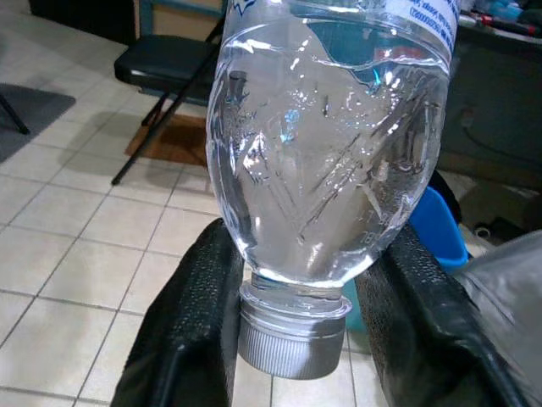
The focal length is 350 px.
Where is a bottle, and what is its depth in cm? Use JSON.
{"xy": [349, 186], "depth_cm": 7.3}
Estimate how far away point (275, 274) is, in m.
0.078
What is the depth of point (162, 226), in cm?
105.7
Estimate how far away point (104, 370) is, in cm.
75.4
